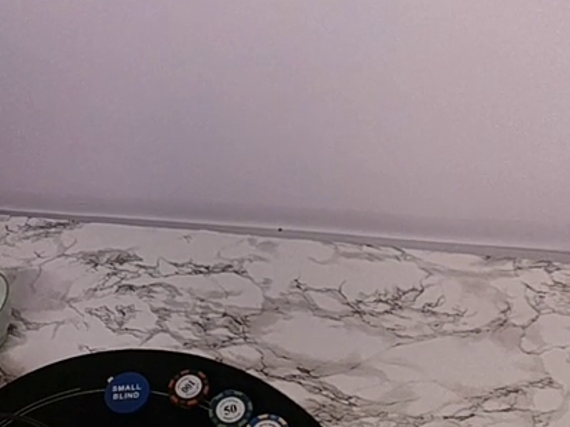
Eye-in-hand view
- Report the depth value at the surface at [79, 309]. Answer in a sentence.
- The surface at [79, 309] sits 0.535 m from the camera.
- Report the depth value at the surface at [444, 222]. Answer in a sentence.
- The surface at [444, 222] sits 0.574 m from the camera.
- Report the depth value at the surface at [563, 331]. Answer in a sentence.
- The surface at [563, 331] sits 0.449 m from the camera.
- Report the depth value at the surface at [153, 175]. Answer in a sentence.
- The surface at [153, 175] sits 0.633 m from the camera.
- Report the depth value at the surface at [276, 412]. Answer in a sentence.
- The surface at [276, 412] sits 0.410 m from the camera.
